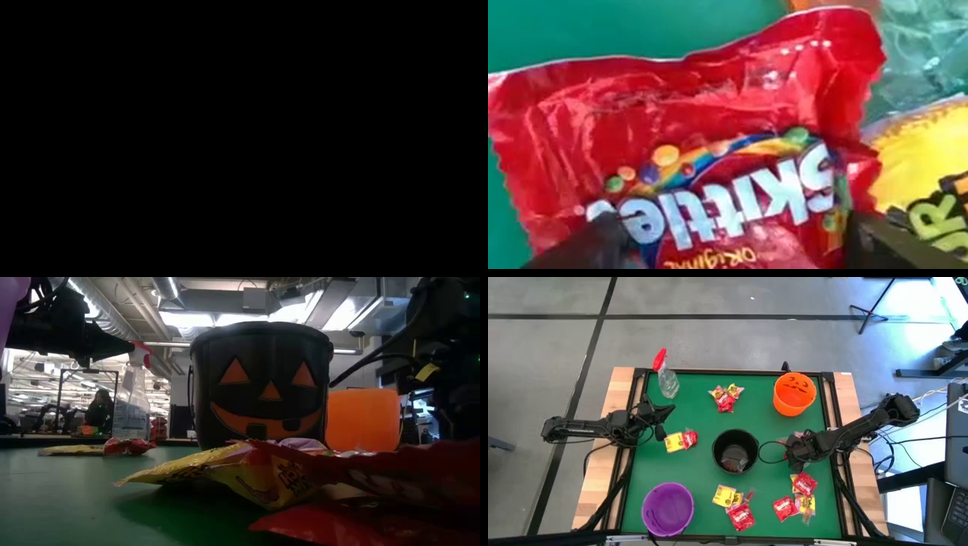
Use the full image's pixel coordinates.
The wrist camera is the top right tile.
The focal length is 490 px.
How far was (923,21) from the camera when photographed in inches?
4.33

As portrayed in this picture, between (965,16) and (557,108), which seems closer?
(557,108)

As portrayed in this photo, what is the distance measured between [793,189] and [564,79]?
47mm

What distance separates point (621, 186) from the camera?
3.62 inches

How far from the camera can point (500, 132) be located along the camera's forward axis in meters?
0.090

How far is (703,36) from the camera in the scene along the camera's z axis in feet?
0.345

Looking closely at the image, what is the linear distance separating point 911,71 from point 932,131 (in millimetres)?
15

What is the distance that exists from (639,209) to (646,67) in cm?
2.7

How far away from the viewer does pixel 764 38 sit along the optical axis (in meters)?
0.093

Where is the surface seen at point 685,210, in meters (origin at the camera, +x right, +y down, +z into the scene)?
(-0.008, 0.014, 0.092)

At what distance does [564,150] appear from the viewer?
0.298ft

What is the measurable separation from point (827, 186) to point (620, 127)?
0.040 metres

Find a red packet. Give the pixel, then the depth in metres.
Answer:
(705, 209), 0.092 metres

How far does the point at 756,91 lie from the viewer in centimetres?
9.3

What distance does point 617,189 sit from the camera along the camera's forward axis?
9.2 centimetres

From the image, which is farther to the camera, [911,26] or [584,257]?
[911,26]

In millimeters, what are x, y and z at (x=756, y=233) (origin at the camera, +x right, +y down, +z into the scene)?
(5, 19, 93)

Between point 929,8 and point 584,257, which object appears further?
point 929,8
